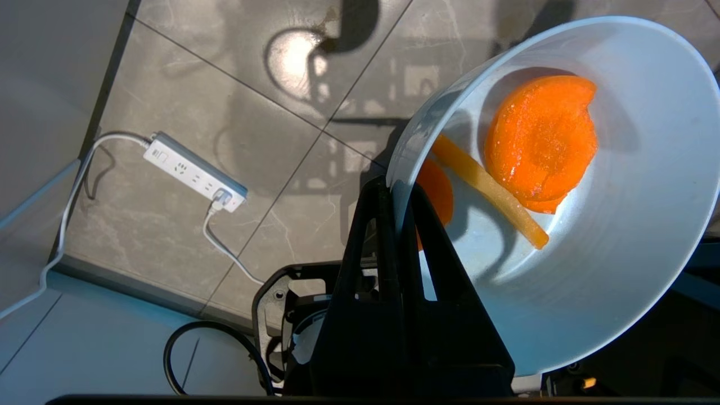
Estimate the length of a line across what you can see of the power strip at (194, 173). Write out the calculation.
Physical size ≈ 6.3 cm
Opposite edges: (187, 185), (203, 160)
Apparent size = √((203 - 187)² + (185 - 160)²) = 30 px
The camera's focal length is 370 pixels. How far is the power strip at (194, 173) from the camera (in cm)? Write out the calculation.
Depth = focal length × physical size / apparent size = 370 × 6.3 / 30 = 77.7 cm
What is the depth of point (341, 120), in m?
0.746
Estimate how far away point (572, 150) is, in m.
0.132
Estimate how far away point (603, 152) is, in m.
0.146
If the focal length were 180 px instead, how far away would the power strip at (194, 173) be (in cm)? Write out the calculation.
Depth = focal length × physical size / apparent size = 180 × 6.3 / 30 = 37.8 cm
